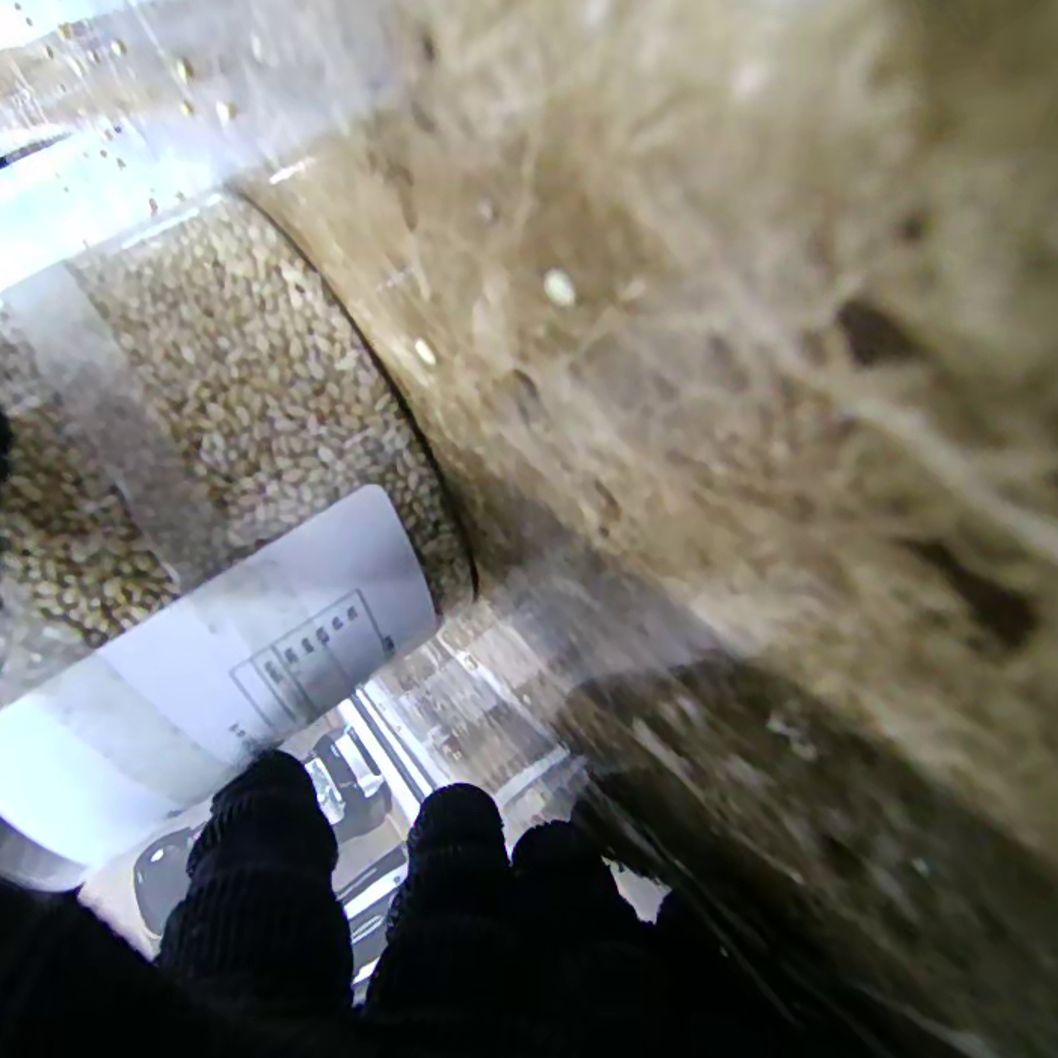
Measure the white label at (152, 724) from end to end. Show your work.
True size ≈ 5.9 cm
Endpoints: (3, 817), (416, 561)
Size in the image = √((416 − 3)² + (817 − 561)²) = 486 px
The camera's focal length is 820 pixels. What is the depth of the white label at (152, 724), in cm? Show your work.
Distance from the camera = focal length × true size ÷ size in the image = 820 × 5.9 ÷ 486 = 10.0 cm
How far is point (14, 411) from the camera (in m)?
0.090
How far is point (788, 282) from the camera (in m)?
0.043
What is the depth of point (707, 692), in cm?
7.9
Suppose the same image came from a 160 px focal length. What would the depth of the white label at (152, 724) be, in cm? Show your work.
Distance from the camera = focal length × true size ÷ size in the image = 160 × 5.9 ÷ 486 = 1.9 cm
